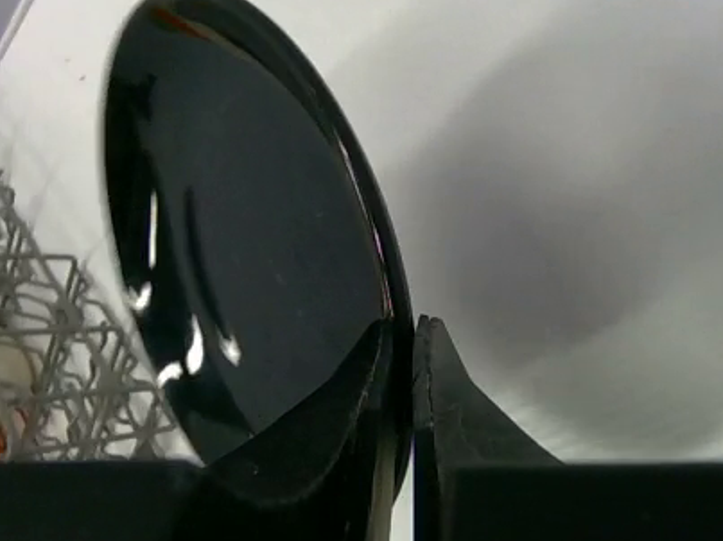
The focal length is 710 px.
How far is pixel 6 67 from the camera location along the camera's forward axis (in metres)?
0.635

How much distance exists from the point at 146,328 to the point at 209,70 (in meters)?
0.099

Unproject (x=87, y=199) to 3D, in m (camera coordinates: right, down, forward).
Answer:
(-0.190, -0.050, 0.513)

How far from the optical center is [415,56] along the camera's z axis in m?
0.280

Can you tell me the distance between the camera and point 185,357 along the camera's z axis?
0.234m

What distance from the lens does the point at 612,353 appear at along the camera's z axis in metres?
0.219

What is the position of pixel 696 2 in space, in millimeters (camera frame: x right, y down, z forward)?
(99, -79, 196)

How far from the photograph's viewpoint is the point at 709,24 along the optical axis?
0.636 ft

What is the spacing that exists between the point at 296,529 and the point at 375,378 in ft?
0.207

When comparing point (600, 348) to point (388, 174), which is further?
point (388, 174)

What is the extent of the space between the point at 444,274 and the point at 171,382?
4.12 inches

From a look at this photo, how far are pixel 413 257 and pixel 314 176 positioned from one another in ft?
0.409

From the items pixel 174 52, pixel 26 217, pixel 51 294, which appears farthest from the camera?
pixel 26 217

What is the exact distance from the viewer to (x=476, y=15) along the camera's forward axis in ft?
0.844

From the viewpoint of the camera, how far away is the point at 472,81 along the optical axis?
259 mm

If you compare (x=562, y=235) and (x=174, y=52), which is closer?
(x=174, y=52)

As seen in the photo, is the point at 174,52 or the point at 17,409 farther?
the point at 17,409

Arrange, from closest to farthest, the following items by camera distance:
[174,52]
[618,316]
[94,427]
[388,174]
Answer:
[174,52]
[618,316]
[388,174]
[94,427]

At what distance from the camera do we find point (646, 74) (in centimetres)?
20.9

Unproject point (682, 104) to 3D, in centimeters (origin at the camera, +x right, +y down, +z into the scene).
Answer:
(9.6, -4.9, 20.1)

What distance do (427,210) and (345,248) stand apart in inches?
4.71

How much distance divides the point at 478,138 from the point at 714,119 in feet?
0.286

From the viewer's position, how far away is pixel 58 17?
1.803 feet
